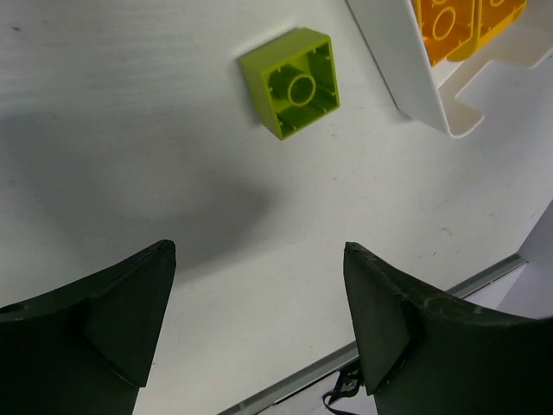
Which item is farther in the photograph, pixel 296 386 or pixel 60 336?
pixel 296 386

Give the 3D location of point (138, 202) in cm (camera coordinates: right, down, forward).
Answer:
(-6.0, -0.4, 15.5)

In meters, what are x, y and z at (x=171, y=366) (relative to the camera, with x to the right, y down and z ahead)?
(-0.071, 0.113, 0.244)

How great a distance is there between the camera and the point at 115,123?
13.0 centimetres

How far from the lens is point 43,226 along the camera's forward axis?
140 millimetres

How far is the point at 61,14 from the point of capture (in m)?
0.104

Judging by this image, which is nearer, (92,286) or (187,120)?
(92,286)

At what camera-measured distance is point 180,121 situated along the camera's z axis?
0.467ft

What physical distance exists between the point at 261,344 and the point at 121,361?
0.680 feet

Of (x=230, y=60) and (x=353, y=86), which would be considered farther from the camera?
(x=353, y=86)

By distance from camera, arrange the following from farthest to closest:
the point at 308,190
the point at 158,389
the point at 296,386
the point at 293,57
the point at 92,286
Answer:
1. the point at 296,386
2. the point at 158,389
3. the point at 308,190
4. the point at 293,57
5. the point at 92,286

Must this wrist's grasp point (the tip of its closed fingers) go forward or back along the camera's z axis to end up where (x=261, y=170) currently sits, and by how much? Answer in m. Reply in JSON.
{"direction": "forward", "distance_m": 0.029}

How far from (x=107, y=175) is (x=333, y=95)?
0.332 ft

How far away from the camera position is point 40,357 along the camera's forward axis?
65mm

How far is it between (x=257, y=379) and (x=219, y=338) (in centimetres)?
10.4

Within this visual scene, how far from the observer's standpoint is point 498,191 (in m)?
0.347

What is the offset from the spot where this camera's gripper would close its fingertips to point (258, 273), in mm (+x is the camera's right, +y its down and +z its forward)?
(-2, 26, 81)

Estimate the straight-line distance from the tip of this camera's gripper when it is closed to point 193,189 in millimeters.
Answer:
45

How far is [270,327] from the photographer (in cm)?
28.1

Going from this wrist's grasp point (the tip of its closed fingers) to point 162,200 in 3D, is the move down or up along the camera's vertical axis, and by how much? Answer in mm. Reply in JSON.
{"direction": "up", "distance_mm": 22}

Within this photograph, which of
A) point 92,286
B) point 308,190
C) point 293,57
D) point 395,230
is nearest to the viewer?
point 92,286

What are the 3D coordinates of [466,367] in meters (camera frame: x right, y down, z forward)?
(0.033, 0.026, 0.056)

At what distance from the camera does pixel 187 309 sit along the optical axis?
8.50 inches

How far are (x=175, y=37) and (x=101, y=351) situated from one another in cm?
10.7

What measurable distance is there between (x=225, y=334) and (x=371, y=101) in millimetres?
189

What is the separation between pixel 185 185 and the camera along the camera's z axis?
0.162m

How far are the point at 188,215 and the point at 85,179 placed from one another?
5.1cm
